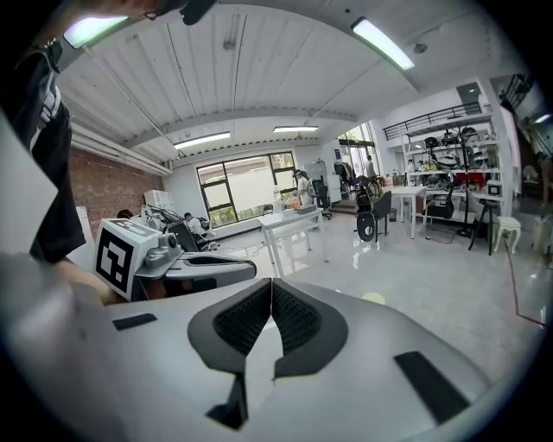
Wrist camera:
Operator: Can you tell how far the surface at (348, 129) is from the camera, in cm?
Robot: 343.0 centimeters
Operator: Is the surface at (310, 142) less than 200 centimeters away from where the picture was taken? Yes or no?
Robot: no
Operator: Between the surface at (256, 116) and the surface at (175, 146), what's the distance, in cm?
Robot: 171.6 centimeters
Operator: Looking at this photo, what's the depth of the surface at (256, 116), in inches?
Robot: 87.9 inches
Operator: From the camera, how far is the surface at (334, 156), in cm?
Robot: 518.5 centimeters
